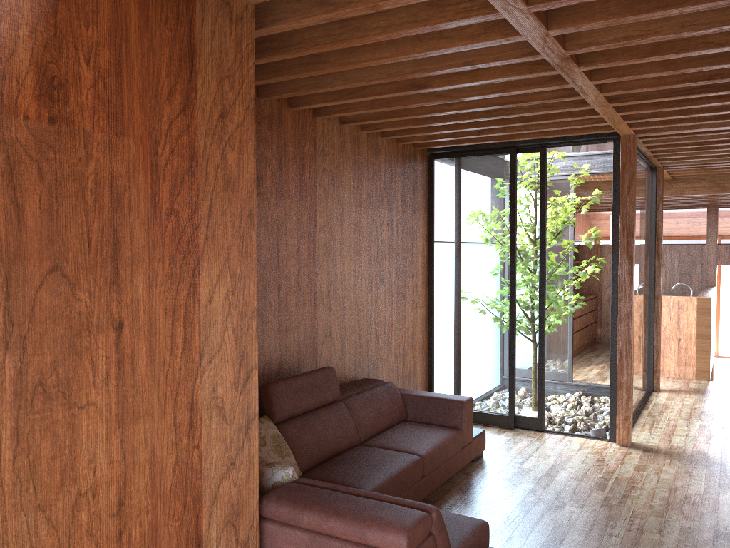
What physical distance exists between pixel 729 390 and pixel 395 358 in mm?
3899

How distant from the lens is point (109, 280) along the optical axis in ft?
5.54

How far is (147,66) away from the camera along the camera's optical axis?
1.79 metres

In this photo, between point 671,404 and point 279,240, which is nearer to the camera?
point 279,240

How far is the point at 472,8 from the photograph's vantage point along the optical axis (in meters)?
2.28

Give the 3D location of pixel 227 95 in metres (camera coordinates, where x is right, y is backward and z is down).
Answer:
(-0.48, -2.07, -0.59)

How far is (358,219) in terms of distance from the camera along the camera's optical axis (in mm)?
4441

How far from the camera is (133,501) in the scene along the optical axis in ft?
5.82

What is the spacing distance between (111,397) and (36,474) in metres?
0.26

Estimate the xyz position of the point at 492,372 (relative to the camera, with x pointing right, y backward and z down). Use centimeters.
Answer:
(97, -523, 78)

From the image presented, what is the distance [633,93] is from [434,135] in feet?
5.19

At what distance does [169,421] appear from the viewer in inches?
74.0

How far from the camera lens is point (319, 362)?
405 centimetres

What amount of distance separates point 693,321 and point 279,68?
19.3 feet

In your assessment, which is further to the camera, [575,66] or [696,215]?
[696,215]

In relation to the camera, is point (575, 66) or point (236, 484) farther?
point (575, 66)

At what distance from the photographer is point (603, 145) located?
22.0 ft

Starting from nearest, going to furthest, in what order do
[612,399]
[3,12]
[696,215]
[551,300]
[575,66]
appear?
[3,12]
[575,66]
[612,399]
[551,300]
[696,215]

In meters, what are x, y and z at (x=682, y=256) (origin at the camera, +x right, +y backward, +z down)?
(4.55, -9.35, -0.31)

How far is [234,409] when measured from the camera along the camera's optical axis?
2.13m

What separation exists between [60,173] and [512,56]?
198 centimetres

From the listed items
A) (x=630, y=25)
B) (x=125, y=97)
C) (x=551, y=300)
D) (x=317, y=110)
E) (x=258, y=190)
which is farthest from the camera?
(x=551, y=300)

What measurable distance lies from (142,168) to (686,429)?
16.0 ft
